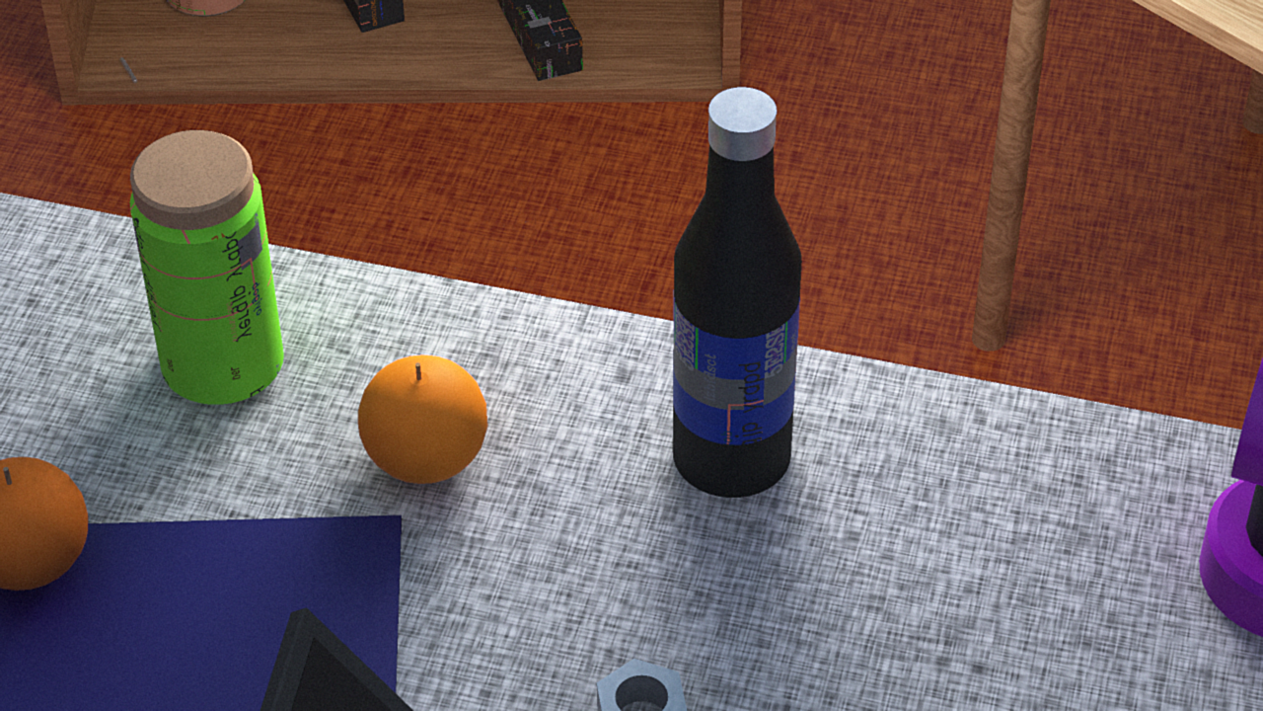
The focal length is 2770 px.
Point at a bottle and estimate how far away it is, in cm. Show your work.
Location: (736, 311)
Edge pixels: (674, 291), (800, 293)
Size in the image = √((800 - 674)² + (293 - 291)²) = 126 px
Actual size ≈ 5.9 cm
Distance from the camera = focal length · actual size / size in the image = 2770 · 5.9 / 126 = 129.7 cm
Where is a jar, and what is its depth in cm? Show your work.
Location: (206, 267)
Edge pixels: (143, 276), (270, 258)
Size in the image = √((270 - 143)² + (276 - 258)²) = 128 px
Actual size ≈ 6.3 cm
Distance from the camera = focal length · actual size / size in the image = 2770 · 6.3 / 128 = 136.3 cm
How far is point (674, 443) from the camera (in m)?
1.386
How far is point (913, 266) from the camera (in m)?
2.396
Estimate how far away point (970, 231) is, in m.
2.425
